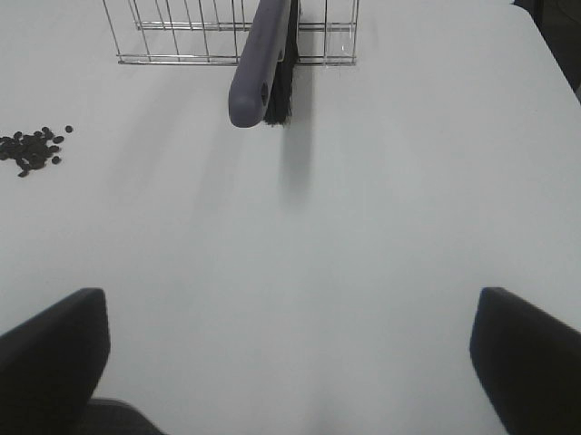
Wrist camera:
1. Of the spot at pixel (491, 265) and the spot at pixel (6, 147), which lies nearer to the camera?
The spot at pixel (491, 265)
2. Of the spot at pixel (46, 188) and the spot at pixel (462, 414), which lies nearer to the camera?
The spot at pixel (462, 414)
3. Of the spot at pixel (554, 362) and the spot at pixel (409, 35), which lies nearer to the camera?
The spot at pixel (554, 362)
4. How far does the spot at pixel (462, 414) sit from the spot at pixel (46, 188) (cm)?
40.8 centimetres
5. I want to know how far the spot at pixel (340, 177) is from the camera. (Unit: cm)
45.0 centimetres
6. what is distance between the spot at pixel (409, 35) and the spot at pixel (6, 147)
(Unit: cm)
49.7 centimetres
